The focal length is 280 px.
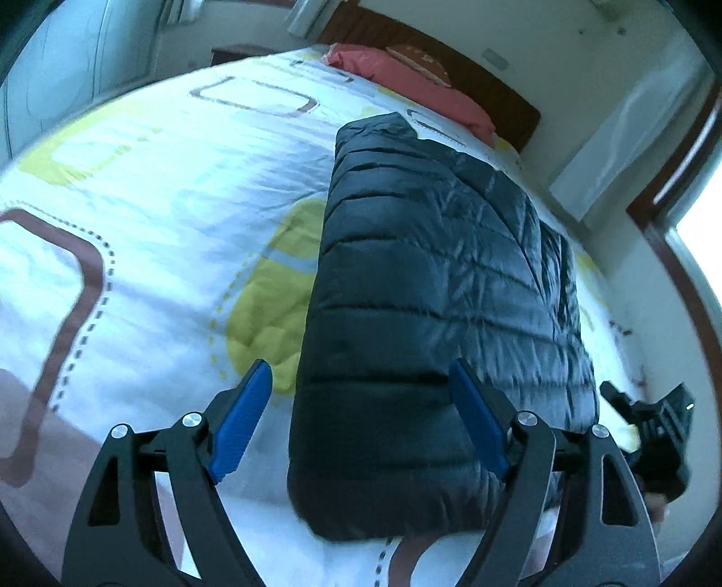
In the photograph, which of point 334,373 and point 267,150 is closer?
point 334,373

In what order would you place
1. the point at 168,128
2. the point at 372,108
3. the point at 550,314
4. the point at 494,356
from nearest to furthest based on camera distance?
1. the point at 494,356
2. the point at 550,314
3. the point at 168,128
4. the point at 372,108

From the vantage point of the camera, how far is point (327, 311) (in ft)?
0.449

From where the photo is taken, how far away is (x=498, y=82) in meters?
1.198

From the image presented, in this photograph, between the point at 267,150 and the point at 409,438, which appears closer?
the point at 409,438

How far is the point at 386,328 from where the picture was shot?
0.127 meters

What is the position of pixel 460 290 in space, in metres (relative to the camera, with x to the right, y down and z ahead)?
(0.056, -0.001, 0.150)

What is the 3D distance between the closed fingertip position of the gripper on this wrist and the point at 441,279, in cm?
6.4

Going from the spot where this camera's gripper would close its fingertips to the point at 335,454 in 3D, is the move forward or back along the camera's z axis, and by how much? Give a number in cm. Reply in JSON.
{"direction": "back", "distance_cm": 3.1}

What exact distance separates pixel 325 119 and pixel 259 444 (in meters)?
0.538

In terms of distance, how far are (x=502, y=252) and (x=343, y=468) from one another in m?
0.174

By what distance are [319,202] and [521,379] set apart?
25.0 cm

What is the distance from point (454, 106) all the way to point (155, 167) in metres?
1.284

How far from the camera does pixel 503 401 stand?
0.078 metres

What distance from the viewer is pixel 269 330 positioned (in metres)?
0.177

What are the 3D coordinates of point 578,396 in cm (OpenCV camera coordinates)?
(14.6, 7.1, 13.4)

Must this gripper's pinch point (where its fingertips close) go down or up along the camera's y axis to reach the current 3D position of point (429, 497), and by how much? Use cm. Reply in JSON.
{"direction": "down", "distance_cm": 4.9}

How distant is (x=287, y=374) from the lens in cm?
16.6

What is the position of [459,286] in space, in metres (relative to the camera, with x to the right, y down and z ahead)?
(0.056, -0.003, 0.151)

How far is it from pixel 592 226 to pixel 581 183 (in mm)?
252

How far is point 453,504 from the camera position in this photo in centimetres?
8.7

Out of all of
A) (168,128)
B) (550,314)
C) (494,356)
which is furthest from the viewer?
(168,128)

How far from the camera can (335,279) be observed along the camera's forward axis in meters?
0.148

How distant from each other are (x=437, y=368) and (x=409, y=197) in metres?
0.122

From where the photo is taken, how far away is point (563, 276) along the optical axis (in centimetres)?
23.0

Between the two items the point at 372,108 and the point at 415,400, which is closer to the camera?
the point at 415,400

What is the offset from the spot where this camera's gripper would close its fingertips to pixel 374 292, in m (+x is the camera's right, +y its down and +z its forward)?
(0.007, -0.034, 0.008)
